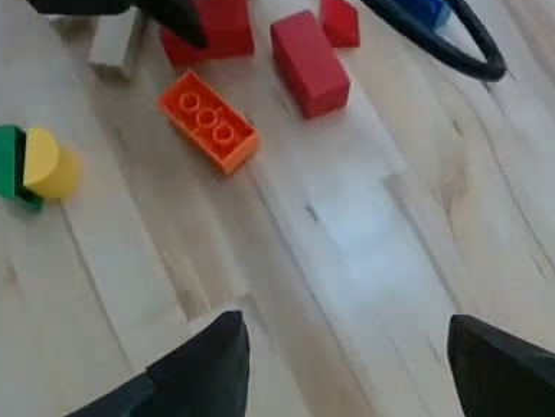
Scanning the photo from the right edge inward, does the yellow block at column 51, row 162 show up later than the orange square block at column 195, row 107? yes
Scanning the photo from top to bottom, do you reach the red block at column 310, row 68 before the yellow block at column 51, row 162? yes
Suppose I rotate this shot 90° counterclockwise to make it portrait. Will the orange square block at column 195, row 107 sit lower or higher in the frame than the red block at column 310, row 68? lower
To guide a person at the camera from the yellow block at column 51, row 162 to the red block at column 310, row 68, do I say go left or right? right
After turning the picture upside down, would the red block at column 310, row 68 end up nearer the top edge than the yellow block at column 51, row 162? no
